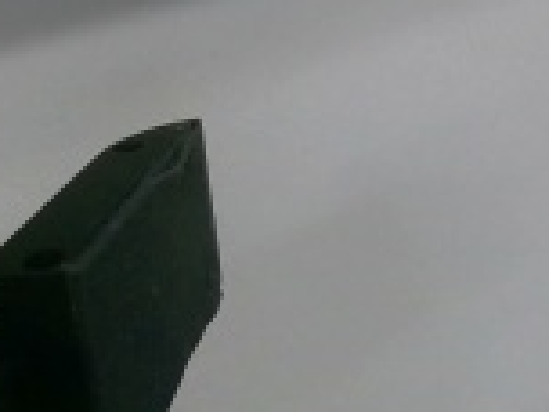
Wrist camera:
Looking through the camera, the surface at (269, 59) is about 0.239 meters away.
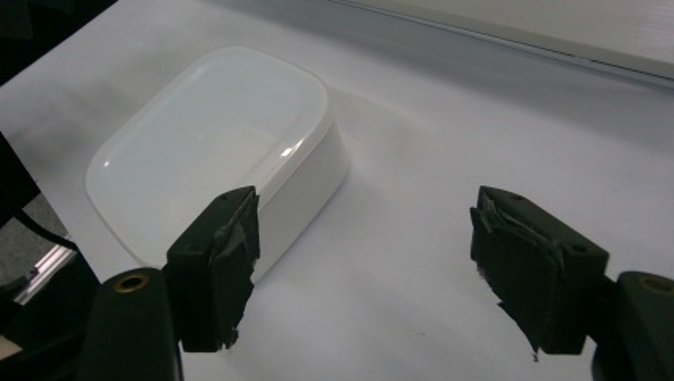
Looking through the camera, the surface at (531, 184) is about 0.188 meters away.
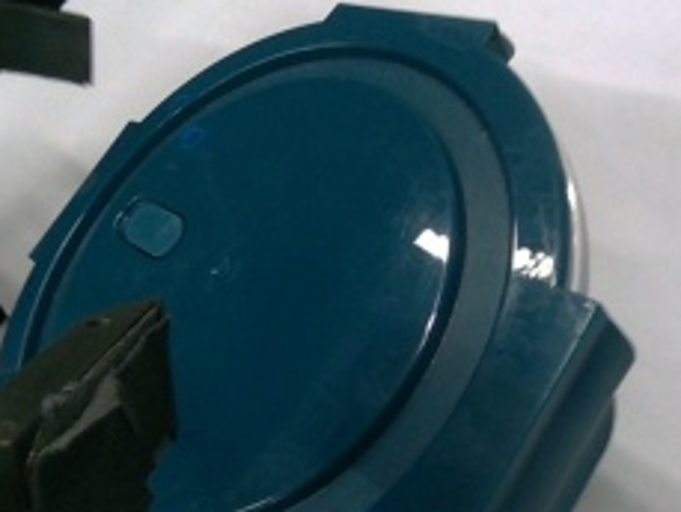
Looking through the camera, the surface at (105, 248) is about 0.171 meters away.
